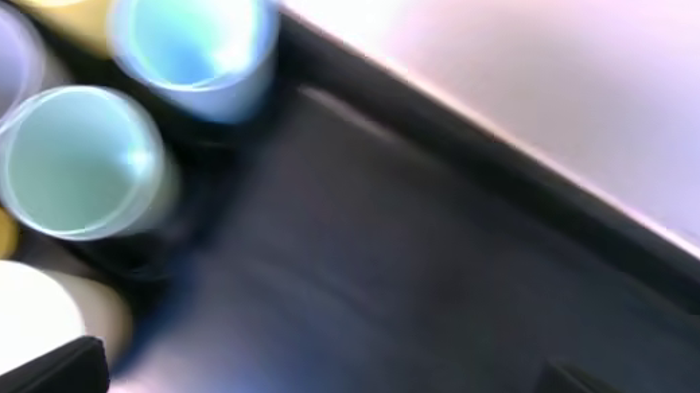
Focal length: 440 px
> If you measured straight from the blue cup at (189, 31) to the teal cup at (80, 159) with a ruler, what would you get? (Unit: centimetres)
Straight line: 8.8 cm.
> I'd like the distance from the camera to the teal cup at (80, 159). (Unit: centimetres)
The depth is 21.4 cm.
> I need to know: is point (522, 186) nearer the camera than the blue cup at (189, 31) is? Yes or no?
no
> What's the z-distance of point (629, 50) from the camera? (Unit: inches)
Roughly 10.8 in.
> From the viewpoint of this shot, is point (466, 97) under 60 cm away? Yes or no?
yes
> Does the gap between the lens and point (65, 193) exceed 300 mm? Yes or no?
no
